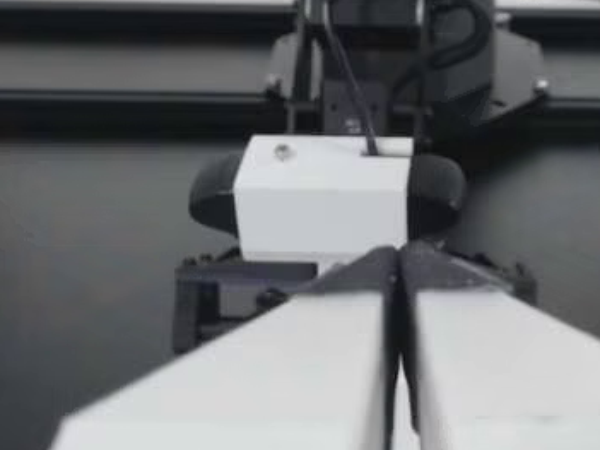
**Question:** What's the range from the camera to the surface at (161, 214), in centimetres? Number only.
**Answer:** 67.6

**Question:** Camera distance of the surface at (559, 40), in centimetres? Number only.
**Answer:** 87.0

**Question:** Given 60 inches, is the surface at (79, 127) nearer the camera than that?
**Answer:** yes

